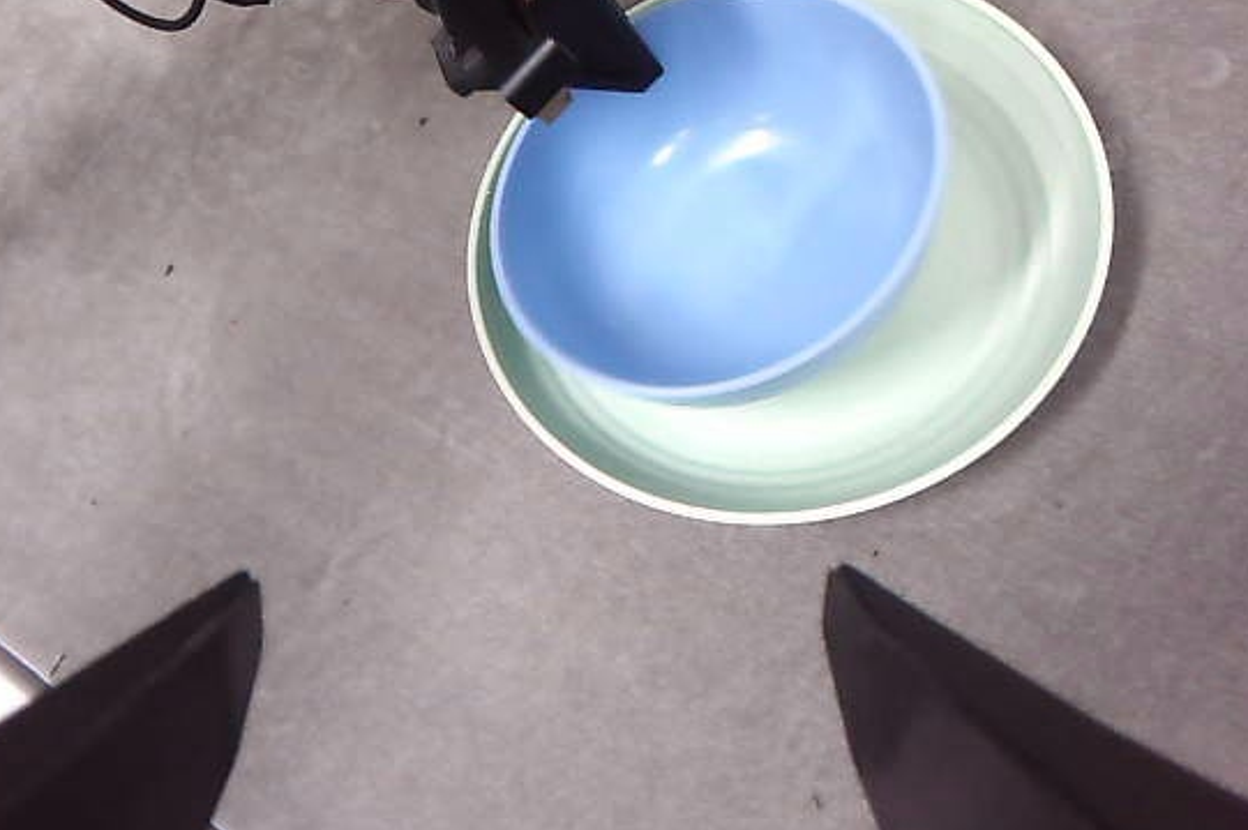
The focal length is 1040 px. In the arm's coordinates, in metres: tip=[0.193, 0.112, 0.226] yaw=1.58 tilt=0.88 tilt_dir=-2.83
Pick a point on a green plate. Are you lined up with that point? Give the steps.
Green plate: at (993, 321)
Where the gripper would land if lowered vertically: (783, 763)
Error right in the image: about 0.076 m
Error up in the image: about 0.125 m
Image right, in the arm's axes = (cos(yaw), sin(yaw)) = (cos(1.58), sin(1.58)) = (-0.009, 1.000)
Image up, in the arm's axes = (-sin(yaw), cos(yaw)) = (-1.000, -0.009)
Move = error right * image right + error up * image up = 0.076 * (-0.009, 1.000) + 0.125 * (-1.000, -0.009) = (-0.126, 0.075) m
New position = tip + move = (0.193, 0.112) + (-0.126, 0.075) = (0.067, 0.187) m
Distance to move = sqrt((-0.126)^2 + 0.075^2) = 0.147 m
Lined up (within 0.02 m)? 0.147 >= 0.02, so no
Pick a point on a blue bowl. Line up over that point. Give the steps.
Blue bowl: at (704, 231)
Where the gripper would land if lowered vertically: (783, 763)
Error right in the image: about -0.009 m
Error up in the image: about 0.170 m
Image right, in the arm's axes = (cos(yaw), sin(yaw)) = (cos(1.58), sin(1.58)) = (-0.009, 1.000)
Image up, in the arm's axes = (-sin(yaw), cos(yaw)) = (-1.000, -0.009)
Move = error right * image right + error up * image up = -0.009 * (-0.009, 1.000) + 0.170 * (-1.000, -0.009) = (-0.170, -0.011) m
New position = tip + move = (0.193, 0.112) + (-0.170, -0.011) = (0.023, 0.101) m
Distance to move = sqrt((-0.170)^2 + (-0.011)^2) = 0.170 m
Lined up before the move (within 0.02 m)? 0.170 >= 0.02, so no
